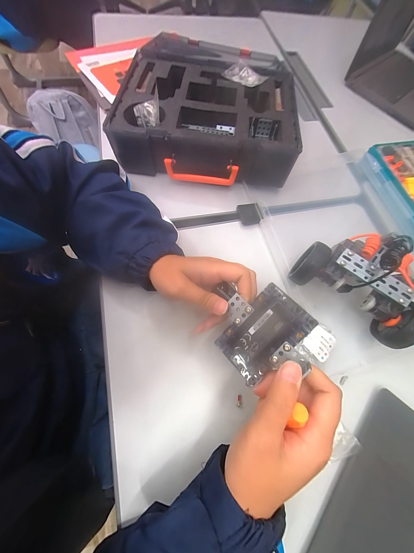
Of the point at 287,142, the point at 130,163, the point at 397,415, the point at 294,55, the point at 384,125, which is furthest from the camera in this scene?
the point at 294,55

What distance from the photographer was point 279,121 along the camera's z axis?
337 millimetres

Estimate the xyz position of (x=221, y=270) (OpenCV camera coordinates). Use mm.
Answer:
(15, -6, 208)

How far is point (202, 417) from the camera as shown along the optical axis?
24.9 cm

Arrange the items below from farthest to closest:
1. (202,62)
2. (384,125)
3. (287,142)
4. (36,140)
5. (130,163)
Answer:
(384,125), (202,62), (130,163), (287,142), (36,140)

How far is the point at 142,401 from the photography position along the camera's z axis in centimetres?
25.2

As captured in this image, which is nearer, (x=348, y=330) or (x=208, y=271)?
(x=208, y=271)

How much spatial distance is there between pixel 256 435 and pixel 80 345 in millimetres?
357

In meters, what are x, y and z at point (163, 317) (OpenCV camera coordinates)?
(-0.062, 0.058, 0.285)

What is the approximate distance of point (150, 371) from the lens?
26.4 cm

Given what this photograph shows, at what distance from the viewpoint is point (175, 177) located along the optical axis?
0.35 m

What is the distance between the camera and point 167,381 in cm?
26.3

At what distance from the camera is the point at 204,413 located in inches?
9.86

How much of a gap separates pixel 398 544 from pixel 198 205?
477 millimetres

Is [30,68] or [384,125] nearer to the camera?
[384,125]

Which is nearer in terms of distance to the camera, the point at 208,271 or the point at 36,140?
the point at 208,271

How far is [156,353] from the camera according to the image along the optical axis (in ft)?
0.89

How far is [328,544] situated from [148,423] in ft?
0.74

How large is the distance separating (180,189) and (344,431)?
0.43 m

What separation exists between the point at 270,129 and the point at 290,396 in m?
0.40

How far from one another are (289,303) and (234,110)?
13.52 inches

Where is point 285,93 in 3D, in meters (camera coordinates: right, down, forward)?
(0.154, -0.359, 0.394)

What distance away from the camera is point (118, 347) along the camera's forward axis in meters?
0.26
